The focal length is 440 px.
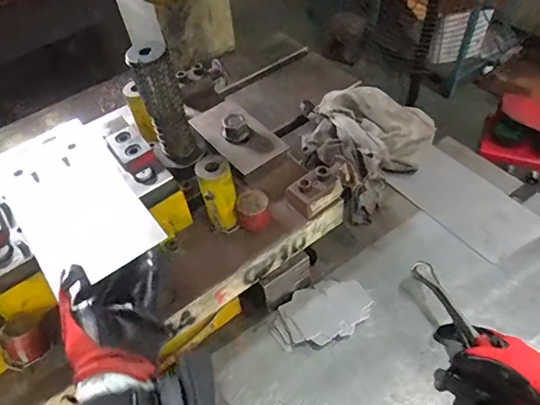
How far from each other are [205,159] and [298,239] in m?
0.159

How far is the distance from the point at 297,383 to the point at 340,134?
0.439 meters

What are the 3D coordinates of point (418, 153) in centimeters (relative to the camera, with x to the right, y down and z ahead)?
(25.8, -8.5, 77.4)

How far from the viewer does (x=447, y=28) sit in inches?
91.74

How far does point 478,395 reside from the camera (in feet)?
1.629

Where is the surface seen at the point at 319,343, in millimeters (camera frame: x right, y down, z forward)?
(64, 184, 582)

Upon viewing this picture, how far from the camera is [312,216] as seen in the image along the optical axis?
22.39 inches

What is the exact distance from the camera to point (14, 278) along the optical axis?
0.459 meters

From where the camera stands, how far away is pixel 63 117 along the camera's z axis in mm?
1329

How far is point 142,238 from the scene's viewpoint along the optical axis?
18.31 inches

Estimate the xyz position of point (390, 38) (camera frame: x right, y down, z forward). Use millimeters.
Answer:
(671, -914, 2469)

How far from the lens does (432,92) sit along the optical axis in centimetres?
262.8

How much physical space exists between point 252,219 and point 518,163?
0.868 metres

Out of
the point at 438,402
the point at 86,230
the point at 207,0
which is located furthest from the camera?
the point at 207,0

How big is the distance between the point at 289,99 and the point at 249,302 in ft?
1.525

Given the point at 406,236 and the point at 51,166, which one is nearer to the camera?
the point at 51,166

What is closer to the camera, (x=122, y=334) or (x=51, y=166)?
(x=122, y=334)

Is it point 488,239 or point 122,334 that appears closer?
point 122,334

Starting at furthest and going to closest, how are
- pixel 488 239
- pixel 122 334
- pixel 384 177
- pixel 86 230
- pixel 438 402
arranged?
pixel 384 177, pixel 488 239, pixel 438 402, pixel 86 230, pixel 122 334

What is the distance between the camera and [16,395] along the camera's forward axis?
0.473 meters

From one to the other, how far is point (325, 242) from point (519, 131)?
67.2 centimetres

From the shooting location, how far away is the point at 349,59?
2.790 m

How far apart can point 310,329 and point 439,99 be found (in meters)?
2.410
